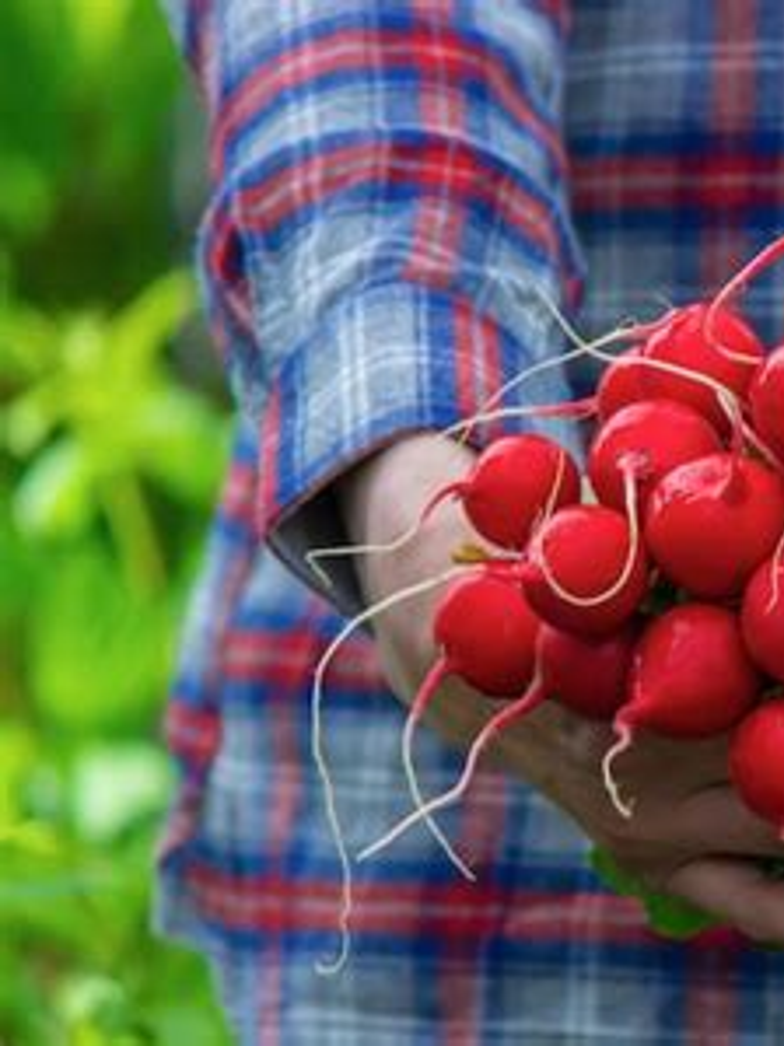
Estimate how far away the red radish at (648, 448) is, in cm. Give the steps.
Edge pixels: (593, 490), (709, 421)
True size ≈ 2.9 cm
Size in pixels = √((709 − 593)² + (490 − 421)²) = 135 px
Focal length ≈ 6140 px
Depth = focal length × true size / size in pixels = 6140 × 2.9 / 135 = 131.9 cm
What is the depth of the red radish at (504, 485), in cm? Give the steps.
Edge pixels: (472, 529), (563, 448)
True size ≈ 2.7 cm
Size in pixels = √((563 − 472)² + (529 − 448)²) = 122 px
Depth = focal length × true size / size in pixels = 6140 × 2.7 / 122 = 135.9 cm
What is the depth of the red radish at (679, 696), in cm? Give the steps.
Edge pixels: (600, 772), (742, 642)
True size ≈ 4.1 cm
Size in pixels = √((742 − 600)² + (772 − 642)²) = 193 px
Depth = focal length × true size / size in pixels = 6140 × 4.1 / 193 = 130.4 cm
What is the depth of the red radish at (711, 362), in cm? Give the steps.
Edge pixels: (644, 340), (747, 393)
True size ≈ 2.5 cm
Size in pixels = √((747 − 644)² + (393 − 340)²) = 116 px
Depth = focal length × true size / size in pixels = 6140 × 2.5 / 116 = 132.3 cm
